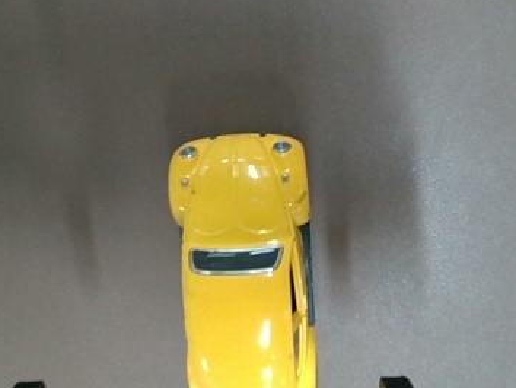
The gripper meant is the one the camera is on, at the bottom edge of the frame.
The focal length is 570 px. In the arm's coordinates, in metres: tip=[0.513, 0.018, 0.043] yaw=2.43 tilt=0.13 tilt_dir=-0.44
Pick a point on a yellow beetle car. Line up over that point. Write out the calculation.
Yellow beetle car: pixel (238, 185)
Spot straight below the gripper: (221, 368)
Offset right in the image ~ 0.006 m
Offset up in the image ~ 0.056 m
Image right, in the arm's axes = (cos(yaw), sin(yaw)) = (cos(2.43), sin(2.43)) = (-0.757, 0.653)
Image up, in the arm's axes = (-sin(yaw), cos(yaw)) = (-0.653, -0.757)
Move = offset right * image right + offset up * image up = 0.006 * (-0.757, 0.653) + 0.056 * (-0.653, -0.757) = (-0.041, -0.038) m
Goal = tip + move = (0.513, 0.018) + (-0.041, -0.038) = (0.472, -0.020) m
Length of the move = sqrt((-0.041)**2 + (-0.038)**2) = 0.056 m
Lined up already (within 0.02 m)? 0.056 >= 0.02, so no
